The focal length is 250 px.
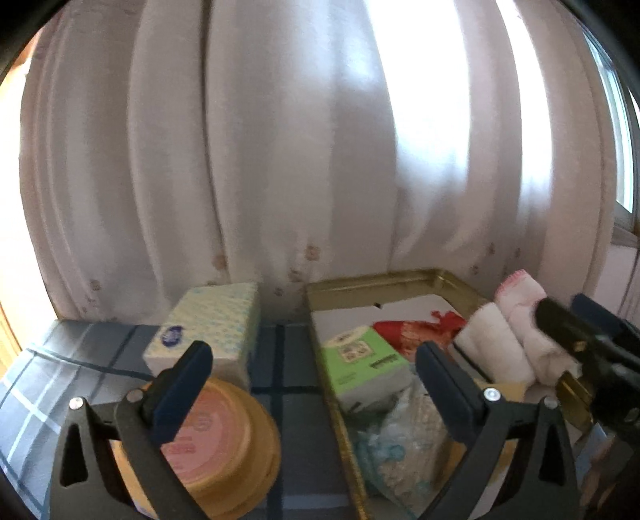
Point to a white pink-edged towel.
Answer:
[537,333]

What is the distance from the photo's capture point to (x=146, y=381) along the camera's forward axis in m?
0.193

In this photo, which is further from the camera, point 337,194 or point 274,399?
point 337,194

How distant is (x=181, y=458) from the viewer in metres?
0.090

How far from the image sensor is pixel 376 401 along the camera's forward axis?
0.140m

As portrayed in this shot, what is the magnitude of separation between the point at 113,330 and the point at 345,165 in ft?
1.239

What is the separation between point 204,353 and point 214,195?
0.609 ft

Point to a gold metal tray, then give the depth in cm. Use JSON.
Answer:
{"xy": [384, 280], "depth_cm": 29.8}

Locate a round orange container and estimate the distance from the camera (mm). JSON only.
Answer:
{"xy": [216, 432], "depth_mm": 110}

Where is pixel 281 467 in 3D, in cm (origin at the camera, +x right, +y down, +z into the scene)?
(-2.3, 13.6, 13.2)

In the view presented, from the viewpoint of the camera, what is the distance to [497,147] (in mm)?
193

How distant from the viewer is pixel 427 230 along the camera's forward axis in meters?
0.263

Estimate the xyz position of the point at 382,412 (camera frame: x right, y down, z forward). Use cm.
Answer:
(4.5, 9.0, 13.8)

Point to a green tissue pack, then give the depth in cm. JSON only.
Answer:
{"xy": [362, 360], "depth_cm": 15.4}

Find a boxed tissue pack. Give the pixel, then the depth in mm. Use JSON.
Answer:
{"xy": [212, 324], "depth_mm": 206}

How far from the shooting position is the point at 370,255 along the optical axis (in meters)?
0.276

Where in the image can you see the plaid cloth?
(60, 360)

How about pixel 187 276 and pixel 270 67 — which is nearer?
pixel 270 67

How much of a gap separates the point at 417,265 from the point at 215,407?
0.889 ft

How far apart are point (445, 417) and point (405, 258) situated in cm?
23.3

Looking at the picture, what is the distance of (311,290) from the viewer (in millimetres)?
282

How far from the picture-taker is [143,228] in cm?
22.6

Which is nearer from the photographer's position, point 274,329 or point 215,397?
point 215,397
